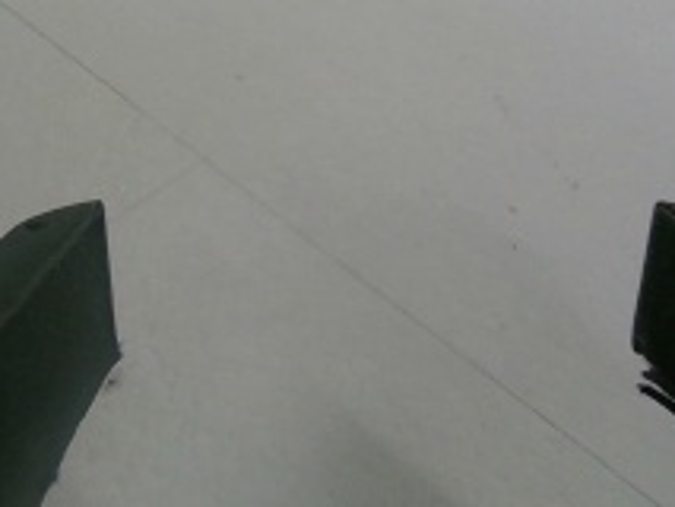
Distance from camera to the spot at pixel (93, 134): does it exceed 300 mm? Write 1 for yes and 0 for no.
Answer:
0
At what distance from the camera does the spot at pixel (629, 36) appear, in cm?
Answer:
25.8 cm.
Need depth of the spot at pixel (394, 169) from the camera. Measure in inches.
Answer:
8.0 in.
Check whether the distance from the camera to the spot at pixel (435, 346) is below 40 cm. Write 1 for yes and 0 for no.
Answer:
1
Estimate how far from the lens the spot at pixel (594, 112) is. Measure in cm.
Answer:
22.9 cm.
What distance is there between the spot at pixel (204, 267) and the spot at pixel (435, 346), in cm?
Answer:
6.0 cm.
